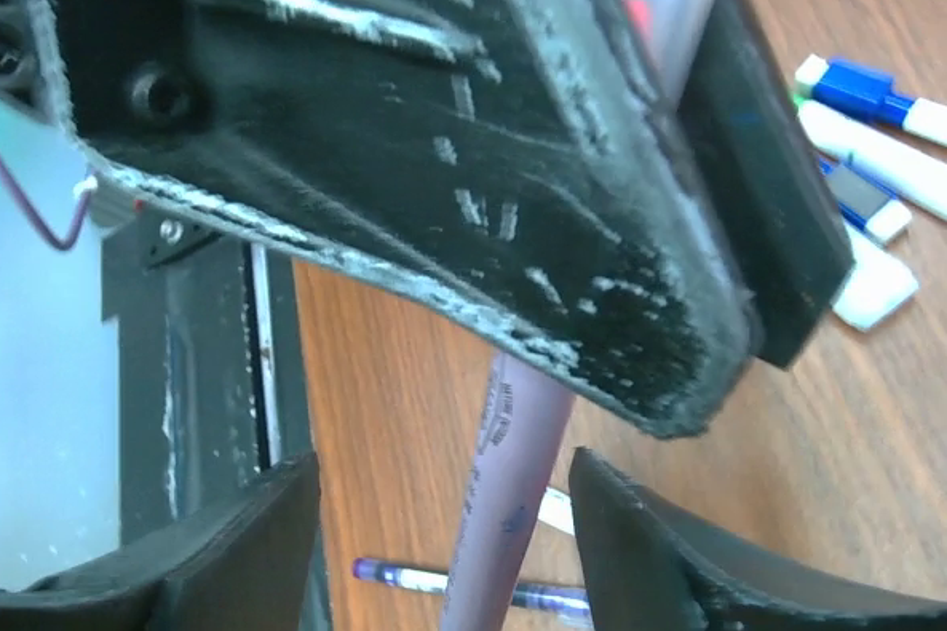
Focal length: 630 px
fingertips to the blue-capped pen located at (x=859, y=91) along approach axis = 13.6 centimeters
L/R of the blue-capped pen located at (x=859, y=91) w.r.t. gripper = right
